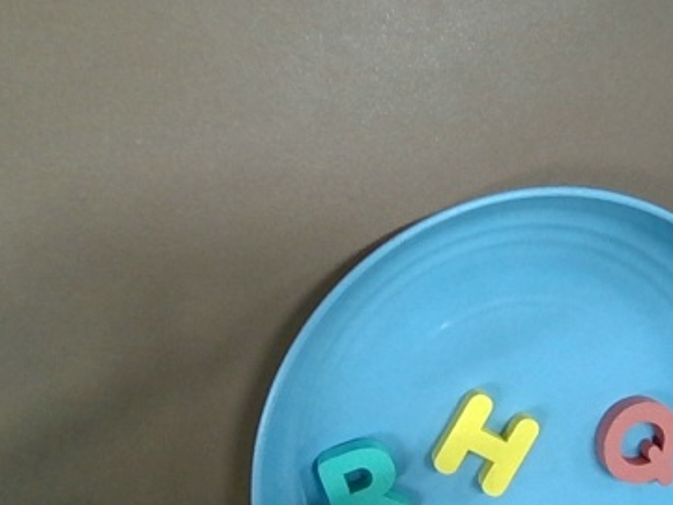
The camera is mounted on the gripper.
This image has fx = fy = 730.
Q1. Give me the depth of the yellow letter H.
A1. About 25.8 centimeters.

